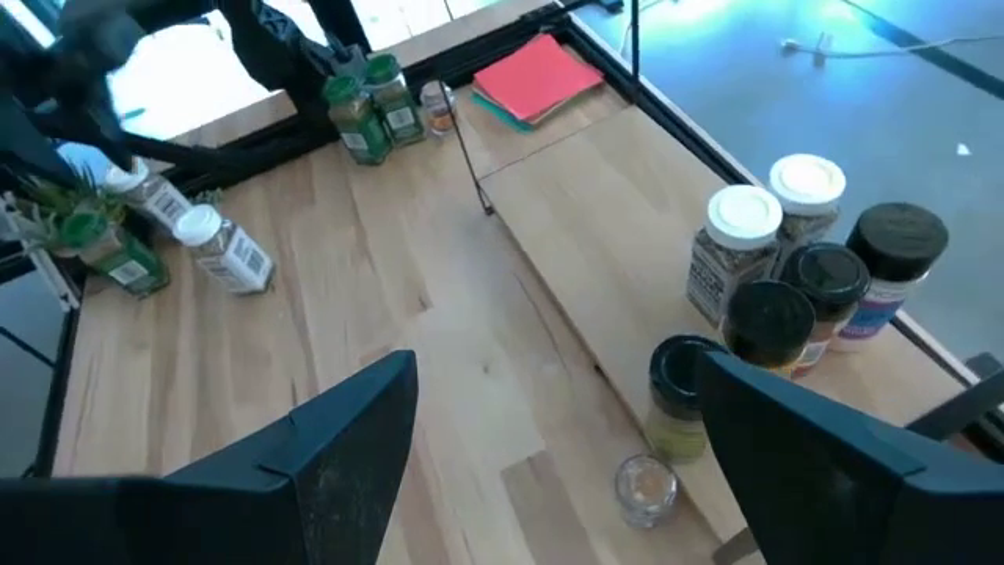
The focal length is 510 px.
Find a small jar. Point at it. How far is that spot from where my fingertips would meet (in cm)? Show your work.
Where the fingertips would meet: at (560, 370), depth ≈ 10.9 cm
Small jar: at (733, 251), depth ≈ 32.6 cm
Ahead = object depth − fingertip depth = 32.6 − 10.9 = 21.7 cm
Right of the fingertips ≈ 13.2 cm
Down from the fingertips ≈ -3.9 cm
Total distance = √(ahead² + right² + down²) = √(21.7² + 13.2² + (-3.9)²) = 25.7 cm
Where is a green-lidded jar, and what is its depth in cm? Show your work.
Pixel: (353, 116)
Edge pixels: (337, 129), (374, 111)
Size in pixels = √((374 − 337)² + (129 − 111)²) = 41 px
Physical size ≈ 5.0 cm
Depth = focal length × physical size / size in pixels = 510 × 5.0 / 41 = 62.2 cm
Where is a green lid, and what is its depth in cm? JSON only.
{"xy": [381, 68], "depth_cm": 60.3}
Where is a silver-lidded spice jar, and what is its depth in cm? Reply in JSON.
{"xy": [807, 178], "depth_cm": 32.6}
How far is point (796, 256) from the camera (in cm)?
29.8
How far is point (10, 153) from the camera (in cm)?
34.8
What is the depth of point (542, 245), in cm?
47.6
